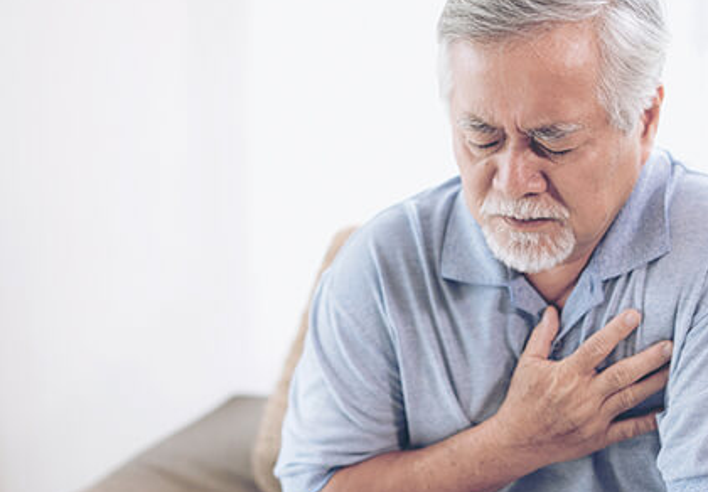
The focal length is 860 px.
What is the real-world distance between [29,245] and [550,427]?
1.75m

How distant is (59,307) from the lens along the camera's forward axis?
235 cm

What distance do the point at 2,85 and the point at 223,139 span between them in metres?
0.65

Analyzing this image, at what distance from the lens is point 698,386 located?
916mm

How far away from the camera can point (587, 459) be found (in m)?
1.06

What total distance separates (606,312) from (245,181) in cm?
122

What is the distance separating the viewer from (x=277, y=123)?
2.03 m

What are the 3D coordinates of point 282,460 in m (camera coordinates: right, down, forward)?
(-0.10, 0.31, 1.23)

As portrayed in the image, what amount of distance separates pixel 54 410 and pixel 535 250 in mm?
1805

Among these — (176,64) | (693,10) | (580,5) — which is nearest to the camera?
(580,5)

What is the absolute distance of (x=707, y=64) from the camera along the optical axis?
1.63m

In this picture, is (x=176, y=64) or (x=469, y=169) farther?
(x=176, y=64)

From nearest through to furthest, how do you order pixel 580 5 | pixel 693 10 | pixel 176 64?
pixel 580 5 → pixel 693 10 → pixel 176 64

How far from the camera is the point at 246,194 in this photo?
6.86 feet

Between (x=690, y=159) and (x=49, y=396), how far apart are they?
1771 mm

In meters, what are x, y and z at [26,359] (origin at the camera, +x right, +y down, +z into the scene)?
(-0.89, 0.31, 2.42)

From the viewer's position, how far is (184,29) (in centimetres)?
210

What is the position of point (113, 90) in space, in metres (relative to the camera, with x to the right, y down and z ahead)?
(-0.59, -0.38, 2.18)

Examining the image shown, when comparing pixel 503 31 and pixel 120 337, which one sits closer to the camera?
pixel 503 31

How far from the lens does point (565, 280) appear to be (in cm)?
110

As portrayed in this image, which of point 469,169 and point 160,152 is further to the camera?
point 160,152

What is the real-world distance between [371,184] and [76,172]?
0.80 meters

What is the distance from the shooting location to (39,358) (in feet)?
7.89
